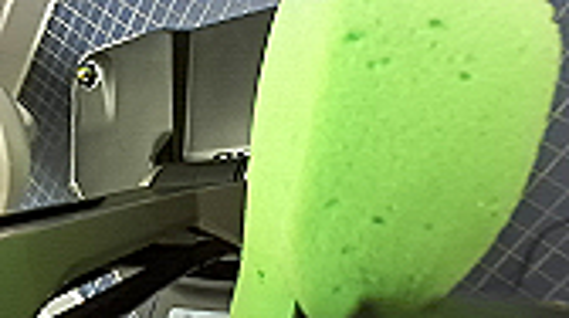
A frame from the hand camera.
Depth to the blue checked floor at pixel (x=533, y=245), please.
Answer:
62.1 centimetres
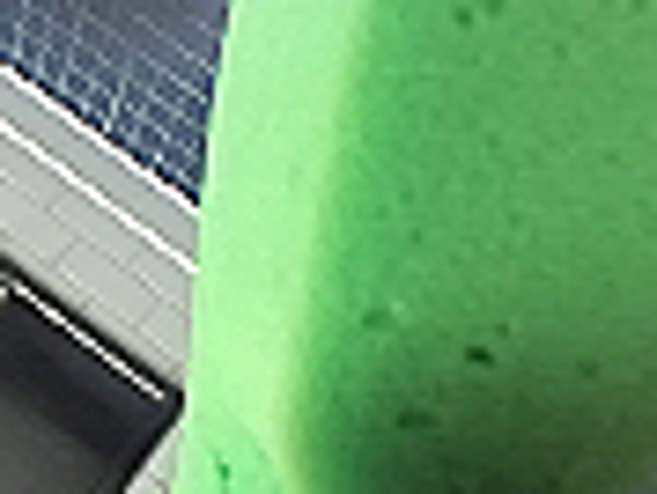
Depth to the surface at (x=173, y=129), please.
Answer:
103.4 centimetres
